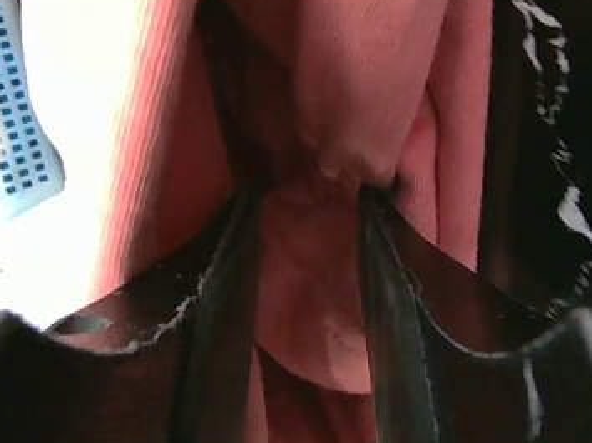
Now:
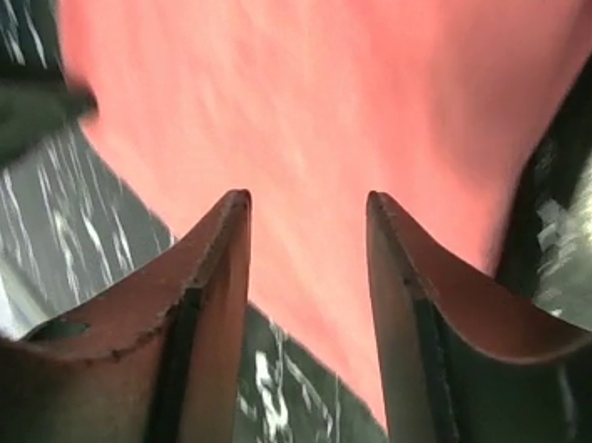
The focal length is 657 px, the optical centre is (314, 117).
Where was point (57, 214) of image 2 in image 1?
hidden
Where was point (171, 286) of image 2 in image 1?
on the gripper
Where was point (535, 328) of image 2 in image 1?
on the gripper
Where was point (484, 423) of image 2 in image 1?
on the gripper
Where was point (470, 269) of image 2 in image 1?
on the gripper
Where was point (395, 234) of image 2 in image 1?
on the gripper
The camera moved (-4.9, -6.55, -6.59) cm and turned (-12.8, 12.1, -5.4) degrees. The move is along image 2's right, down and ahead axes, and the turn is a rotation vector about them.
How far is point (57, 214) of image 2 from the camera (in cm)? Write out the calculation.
In image 1: hidden, so can't triangulate
Depth by eye ≈ 55.6 cm
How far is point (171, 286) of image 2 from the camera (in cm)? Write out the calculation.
In image 1: it moves with the camera, so can't triangulate
Depth by eye ≈ 9.0 cm
